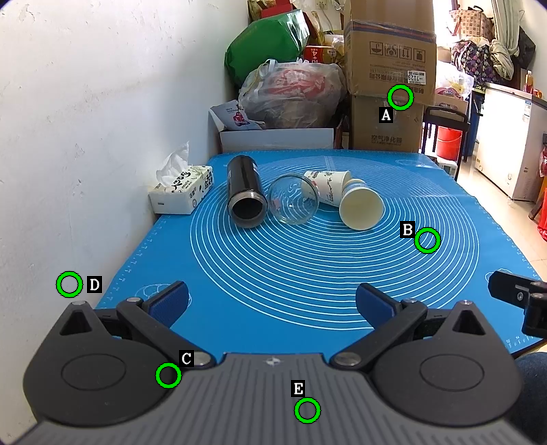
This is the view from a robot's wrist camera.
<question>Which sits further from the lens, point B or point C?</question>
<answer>point B</answer>
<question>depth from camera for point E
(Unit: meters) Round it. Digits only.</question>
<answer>0.04</answer>
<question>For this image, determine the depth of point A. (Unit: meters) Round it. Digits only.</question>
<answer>0.61</answer>
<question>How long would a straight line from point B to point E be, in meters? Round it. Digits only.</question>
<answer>0.40</answer>
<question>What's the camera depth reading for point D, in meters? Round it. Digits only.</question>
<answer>0.26</answer>
